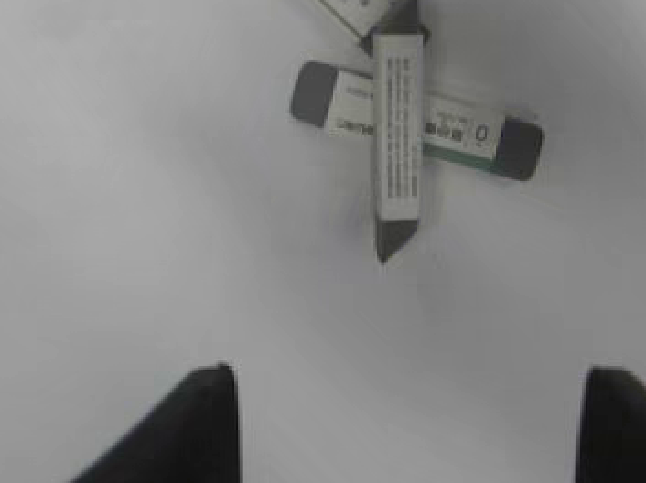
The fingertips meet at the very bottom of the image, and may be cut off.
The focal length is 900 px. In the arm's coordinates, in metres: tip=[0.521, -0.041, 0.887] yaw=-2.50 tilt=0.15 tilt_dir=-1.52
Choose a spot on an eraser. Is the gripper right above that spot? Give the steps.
Eraser: pixel (471, 134)
Spot straight below the gripper: (367, 240)
Offset right in the image ≈ 0.024 m
Offset up in the image ≈ 0.027 m
Image right, in the arm's axes = (cos(yaw), sin(yaw)) = (cos(-2.50), sin(-2.50)) = (-0.801, -0.598)
Image up, in the arm's axes = (-sin(yaw), cos(yaw)) = (0.598, -0.801)
Move = offset right × image right + offset up × image up = 0.024 × (-0.801, -0.598) + 0.027 × (0.598, -0.801) = (-0.003, -0.036) m
Goal = tip + move = (0.521, -0.041) + (-0.003, -0.036) = (0.518, -0.077) m
Distance to move = √((-0.003)² + (-0.036)²) = 0.036 m
Lined up (within 0.02 m)? 0.036 ≥ 0.02, so no
